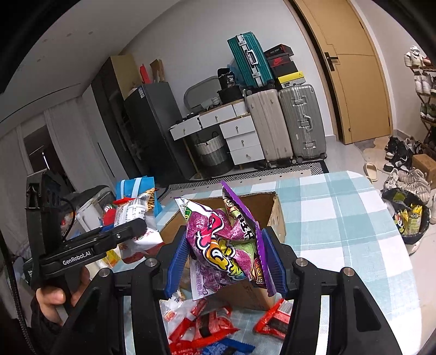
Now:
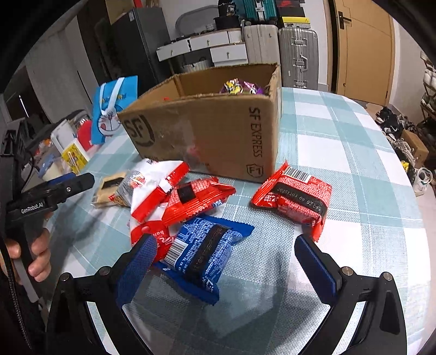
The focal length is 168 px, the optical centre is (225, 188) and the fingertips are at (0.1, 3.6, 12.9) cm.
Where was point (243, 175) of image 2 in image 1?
[249, 303]
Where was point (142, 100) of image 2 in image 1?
[166, 230]
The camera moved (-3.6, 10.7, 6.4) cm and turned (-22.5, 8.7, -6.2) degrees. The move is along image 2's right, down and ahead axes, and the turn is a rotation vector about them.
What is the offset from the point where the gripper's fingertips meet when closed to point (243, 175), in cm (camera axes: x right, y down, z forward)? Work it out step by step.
In image 1: (249, 303)
Lens distortion: too large to triangulate
Depth ≈ 20.7 cm
Right of the camera = (x - centre x) · depth / focal length = (243 - 225) · 20.7 / 168 = 2.2 cm
Down from the camera = (y - centre y) · depth / focal length = (175 - 188) · 20.7 / 168 = -1.6 cm
Offset = (right, down, depth) - fingertips = (2.2, -1.6, 20.7) - (0.1, 3.6, 12.9) = (2.1, -5.2, 7.8) cm
Between the fingers? no
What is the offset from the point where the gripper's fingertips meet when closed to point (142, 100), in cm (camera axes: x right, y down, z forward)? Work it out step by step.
In image 1: (166, 230)
Lens distortion: too large to triangulate
Depth ≈ 23.0 cm
Right of the camera ≈ -14.0 cm
Down from the camera ≈ -14.8 cm
Offset = (right, down, depth) - fingertips = (-14.0, -14.8, 23.0) - (0.1, 3.6, 12.9) = (-14.1, -18.4, 10.1) cm
Between the fingers? no
